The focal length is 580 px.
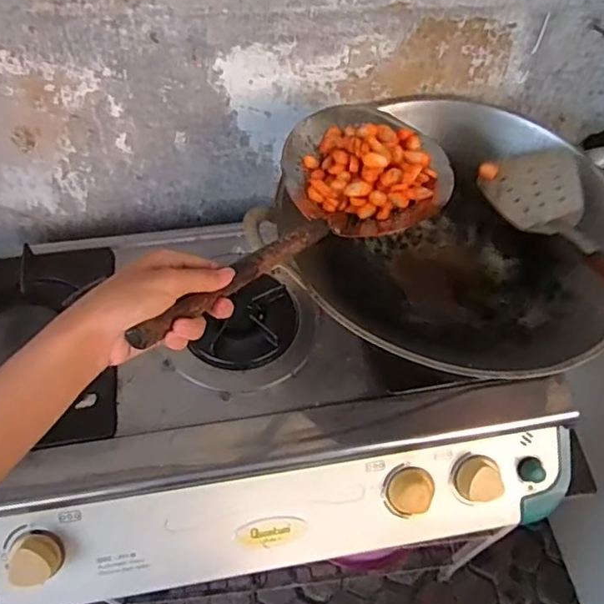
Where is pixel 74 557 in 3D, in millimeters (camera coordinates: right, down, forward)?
(-239, 270, 604)

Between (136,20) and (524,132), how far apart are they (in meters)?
0.450

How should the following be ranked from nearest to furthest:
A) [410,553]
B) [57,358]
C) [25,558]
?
1. [57,358]
2. [25,558]
3. [410,553]

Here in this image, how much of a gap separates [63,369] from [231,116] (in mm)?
458

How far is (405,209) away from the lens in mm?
594

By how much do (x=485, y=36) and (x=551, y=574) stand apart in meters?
1.290

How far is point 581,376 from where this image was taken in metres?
1.284

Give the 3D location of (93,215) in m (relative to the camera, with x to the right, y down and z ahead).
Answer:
(-0.290, -0.119, 0.824)

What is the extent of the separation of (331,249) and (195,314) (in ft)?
1.038

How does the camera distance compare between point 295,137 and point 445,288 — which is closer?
point 295,137

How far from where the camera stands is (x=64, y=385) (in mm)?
363

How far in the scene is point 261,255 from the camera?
473 millimetres

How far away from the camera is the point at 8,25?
59.3 centimetres

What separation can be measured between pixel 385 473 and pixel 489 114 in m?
0.441

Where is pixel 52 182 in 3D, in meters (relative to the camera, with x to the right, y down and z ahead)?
(-0.319, -0.152, 0.761)

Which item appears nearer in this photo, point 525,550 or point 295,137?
point 295,137

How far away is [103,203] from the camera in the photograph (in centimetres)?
80.6

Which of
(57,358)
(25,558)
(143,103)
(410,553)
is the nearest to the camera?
(57,358)

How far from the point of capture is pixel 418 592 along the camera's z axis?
53.36 inches

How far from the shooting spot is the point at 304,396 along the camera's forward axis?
2.141ft

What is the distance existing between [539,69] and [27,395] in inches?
27.26

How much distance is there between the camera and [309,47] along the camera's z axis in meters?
0.663

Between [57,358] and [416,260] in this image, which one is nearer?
[57,358]
